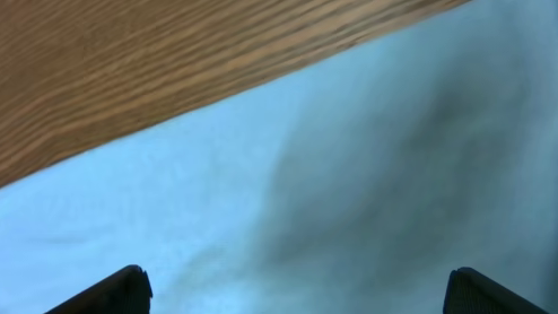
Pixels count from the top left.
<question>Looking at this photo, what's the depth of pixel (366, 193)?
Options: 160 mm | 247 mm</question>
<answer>160 mm</answer>
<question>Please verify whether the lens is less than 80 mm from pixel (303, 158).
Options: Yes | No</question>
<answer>No</answer>
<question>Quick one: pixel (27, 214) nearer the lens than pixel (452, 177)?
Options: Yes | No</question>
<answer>No</answer>
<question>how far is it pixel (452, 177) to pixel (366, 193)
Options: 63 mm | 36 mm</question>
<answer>36 mm</answer>
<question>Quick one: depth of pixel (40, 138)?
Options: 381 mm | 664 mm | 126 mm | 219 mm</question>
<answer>219 mm</answer>
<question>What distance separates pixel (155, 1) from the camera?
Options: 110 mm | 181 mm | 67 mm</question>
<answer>181 mm</answer>
